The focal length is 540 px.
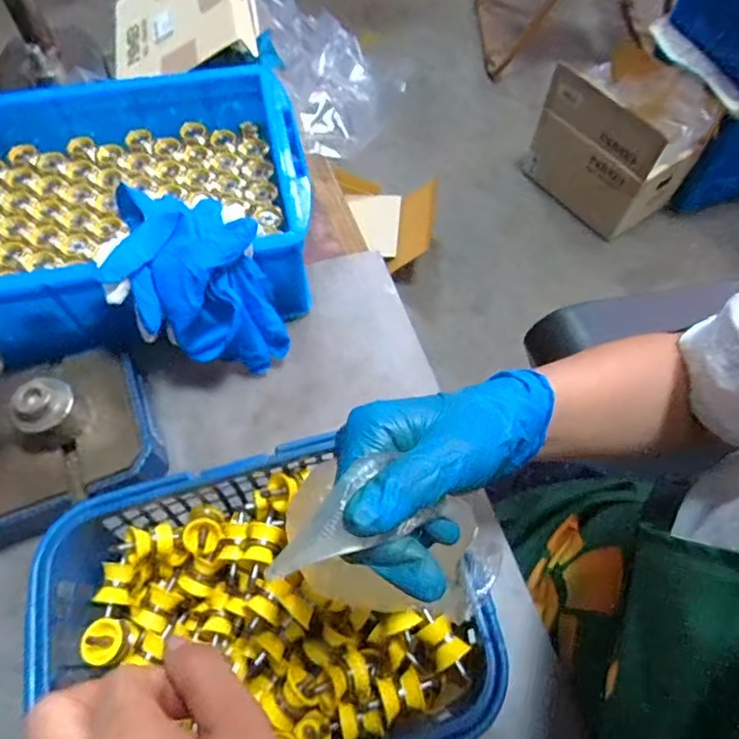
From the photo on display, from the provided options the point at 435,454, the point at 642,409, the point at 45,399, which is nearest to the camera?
the point at 435,454

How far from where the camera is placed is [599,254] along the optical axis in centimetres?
129.9

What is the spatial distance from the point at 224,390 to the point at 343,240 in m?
0.208

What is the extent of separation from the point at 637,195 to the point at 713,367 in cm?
106.2

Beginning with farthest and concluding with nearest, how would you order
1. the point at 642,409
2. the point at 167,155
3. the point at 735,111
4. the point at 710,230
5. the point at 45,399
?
the point at 710,230 > the point at 735,111 > the point at 167,155 > the point at 45,399 > the point at 642,409

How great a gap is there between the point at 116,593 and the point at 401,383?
0.269 metres

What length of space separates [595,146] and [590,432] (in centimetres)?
104.4

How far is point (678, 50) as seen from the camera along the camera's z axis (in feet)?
3.720

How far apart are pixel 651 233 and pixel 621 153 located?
232 mm

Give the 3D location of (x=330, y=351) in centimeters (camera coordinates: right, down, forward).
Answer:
(-3.7, -1.7, 50.3)

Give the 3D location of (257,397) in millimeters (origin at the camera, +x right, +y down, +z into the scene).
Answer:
(-100, 25, 480)

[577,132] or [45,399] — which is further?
[577,132]

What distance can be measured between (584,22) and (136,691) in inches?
82.34

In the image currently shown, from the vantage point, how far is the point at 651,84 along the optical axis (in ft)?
3.868

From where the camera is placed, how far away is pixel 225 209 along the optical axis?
1.538 feet

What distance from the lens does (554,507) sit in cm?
47.2

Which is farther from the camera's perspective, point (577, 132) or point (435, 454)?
point (577, 132)

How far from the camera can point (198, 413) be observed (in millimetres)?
474

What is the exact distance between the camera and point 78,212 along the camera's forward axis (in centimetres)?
49.6

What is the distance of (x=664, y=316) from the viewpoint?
52.5 centimetres

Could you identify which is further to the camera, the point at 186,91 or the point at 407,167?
the point at 407,167

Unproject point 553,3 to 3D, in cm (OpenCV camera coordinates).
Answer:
(55.4, -109.9, 161.9)

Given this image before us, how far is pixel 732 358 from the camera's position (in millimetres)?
302
